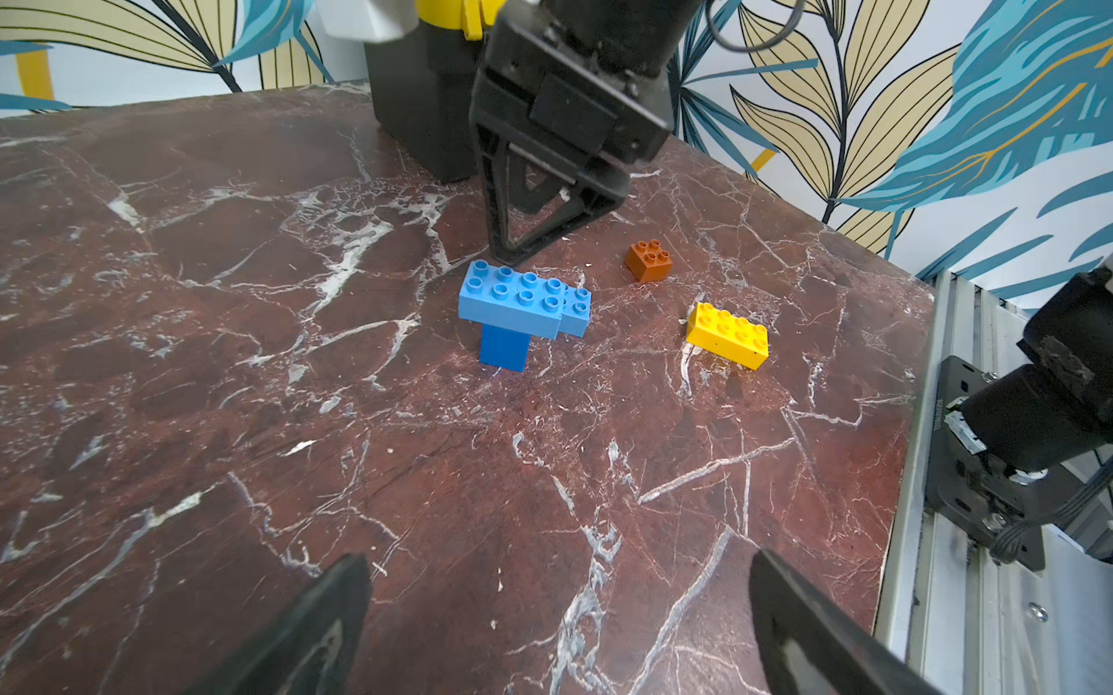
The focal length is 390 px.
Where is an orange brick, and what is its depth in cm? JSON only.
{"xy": [647, 262], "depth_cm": 36.7}
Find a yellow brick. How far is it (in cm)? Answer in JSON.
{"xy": [728, 334], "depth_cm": 32.8}
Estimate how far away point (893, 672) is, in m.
0.060
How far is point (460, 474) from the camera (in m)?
0.228
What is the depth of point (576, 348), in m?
0.308
